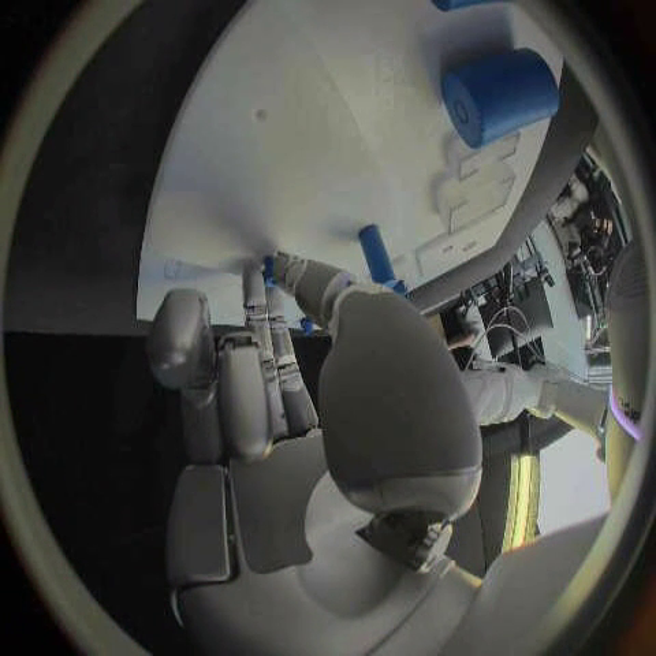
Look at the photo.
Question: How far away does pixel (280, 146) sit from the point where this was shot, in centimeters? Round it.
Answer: Around 7 cm.

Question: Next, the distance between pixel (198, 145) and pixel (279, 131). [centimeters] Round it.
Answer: About 4 cm.

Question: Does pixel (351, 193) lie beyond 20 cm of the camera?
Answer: no

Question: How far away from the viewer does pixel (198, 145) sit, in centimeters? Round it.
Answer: Roughly 5 cm from the viewpoint.

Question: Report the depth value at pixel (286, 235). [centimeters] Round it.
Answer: The depth is 12 cm.

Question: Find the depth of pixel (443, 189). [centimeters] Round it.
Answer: Estimated at 11 cm.

